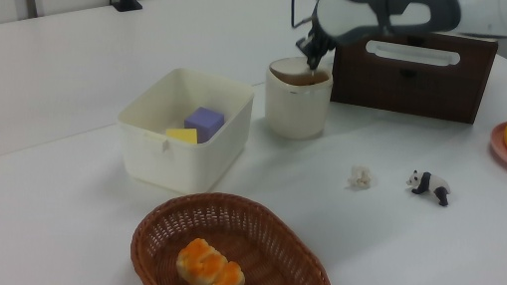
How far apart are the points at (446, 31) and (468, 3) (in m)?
0.050
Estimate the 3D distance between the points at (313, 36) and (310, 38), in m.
0.007
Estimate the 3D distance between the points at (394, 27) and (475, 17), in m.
0.116
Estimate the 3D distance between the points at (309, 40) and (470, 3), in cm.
41.7
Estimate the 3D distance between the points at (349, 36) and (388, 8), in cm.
9.9
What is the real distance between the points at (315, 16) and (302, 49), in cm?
6.8
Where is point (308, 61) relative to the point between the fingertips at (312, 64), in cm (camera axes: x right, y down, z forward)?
-0.9, -0.4, -2.1
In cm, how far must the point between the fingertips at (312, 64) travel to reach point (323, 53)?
4.9
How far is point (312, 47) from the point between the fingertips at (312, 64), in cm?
5.5
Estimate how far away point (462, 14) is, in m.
0.783
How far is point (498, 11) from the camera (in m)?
0.753
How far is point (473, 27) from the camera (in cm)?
79.1
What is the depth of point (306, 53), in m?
1.154
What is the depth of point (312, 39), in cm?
113.6
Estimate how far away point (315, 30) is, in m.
1.125
